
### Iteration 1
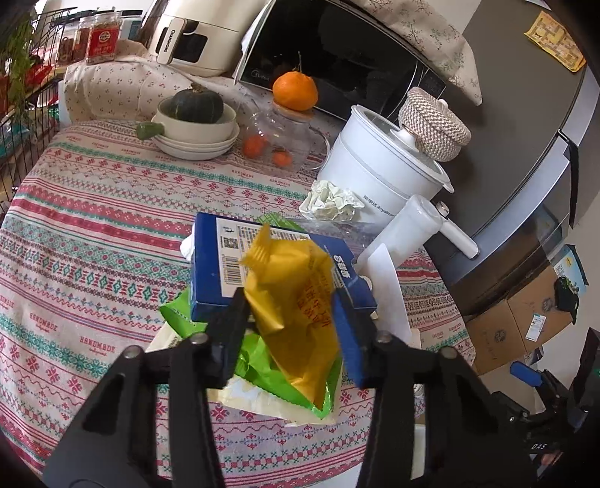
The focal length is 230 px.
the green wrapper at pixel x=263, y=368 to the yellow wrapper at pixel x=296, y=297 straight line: 5.7 centimeters

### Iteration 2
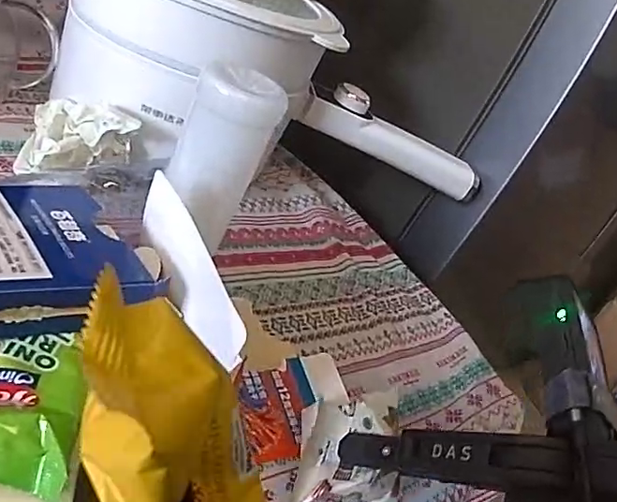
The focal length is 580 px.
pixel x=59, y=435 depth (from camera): 16.4 centimeters
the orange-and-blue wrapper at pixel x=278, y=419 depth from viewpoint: 32.5 centimeters

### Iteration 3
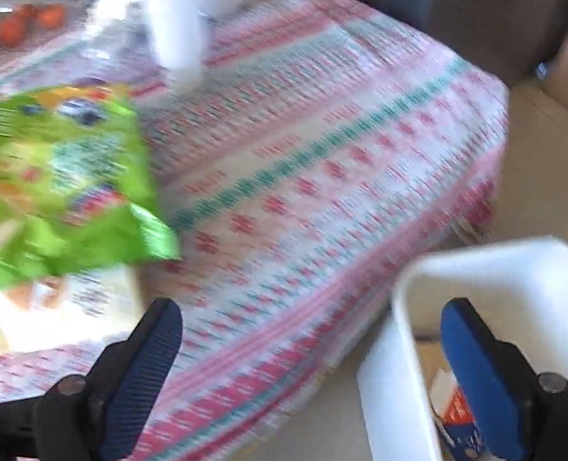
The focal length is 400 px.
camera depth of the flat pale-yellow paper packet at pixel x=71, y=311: 18.4 centimeters
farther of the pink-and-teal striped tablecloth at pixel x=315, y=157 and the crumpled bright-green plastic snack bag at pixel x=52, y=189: the pink-and-teal striped tablecloth

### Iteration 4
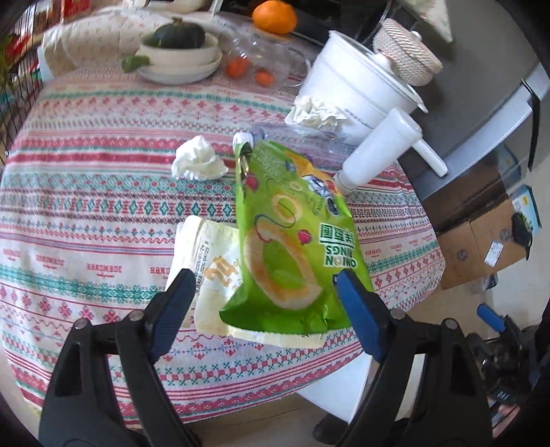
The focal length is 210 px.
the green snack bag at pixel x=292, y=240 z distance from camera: 14.2 centimeters
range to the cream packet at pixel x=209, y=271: 14.2 centimeters
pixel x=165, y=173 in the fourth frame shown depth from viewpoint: 21.0 centimeters

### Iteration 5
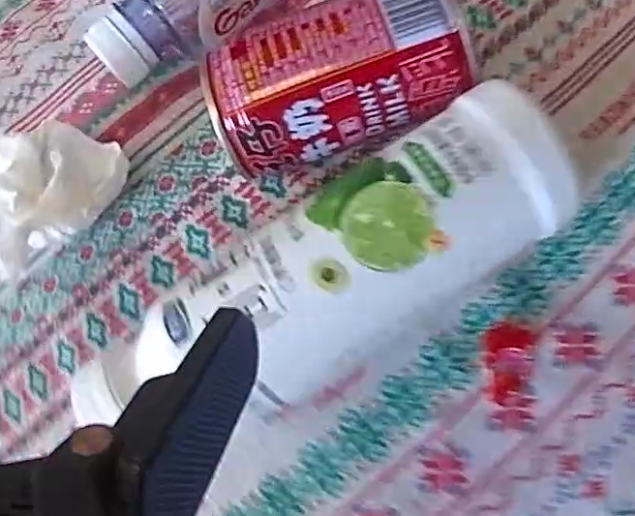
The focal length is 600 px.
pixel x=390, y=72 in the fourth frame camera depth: 26.6 centimeters
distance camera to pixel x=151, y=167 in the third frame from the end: 28.2 centimeters

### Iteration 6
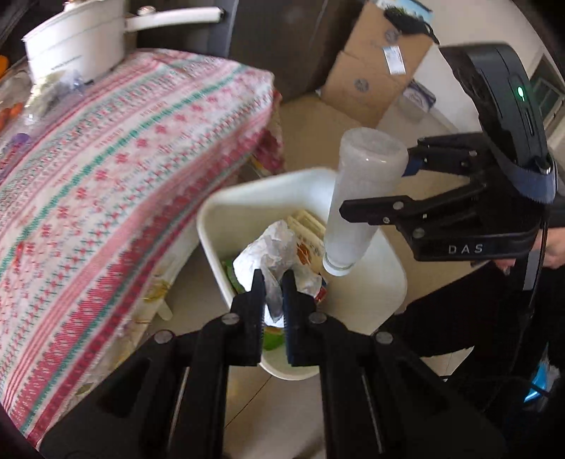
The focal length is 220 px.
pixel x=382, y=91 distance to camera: 75.3 centimeters
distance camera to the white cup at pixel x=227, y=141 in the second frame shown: 28.7 centimeters
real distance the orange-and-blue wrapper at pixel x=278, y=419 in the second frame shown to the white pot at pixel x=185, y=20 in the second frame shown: 25.8 centimeters
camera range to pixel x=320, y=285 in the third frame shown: 23.7 centimeters
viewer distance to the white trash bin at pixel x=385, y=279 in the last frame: 28.5 centimeters
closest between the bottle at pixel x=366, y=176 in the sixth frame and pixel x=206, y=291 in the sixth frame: the bottle at pixel x=366, y=176 in the sixth frame
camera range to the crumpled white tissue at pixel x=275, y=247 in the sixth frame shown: 11.9 centimeters
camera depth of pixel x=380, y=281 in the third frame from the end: 26.1 centimeters
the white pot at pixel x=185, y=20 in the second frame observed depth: 35.4 centimeters
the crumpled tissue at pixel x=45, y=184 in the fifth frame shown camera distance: 18.6 centimeters
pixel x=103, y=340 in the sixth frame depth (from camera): 11.5 centimeters
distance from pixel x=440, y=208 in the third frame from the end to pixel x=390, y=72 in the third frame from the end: 53.5 centimeters
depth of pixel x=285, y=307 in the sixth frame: 9.0 centimeters
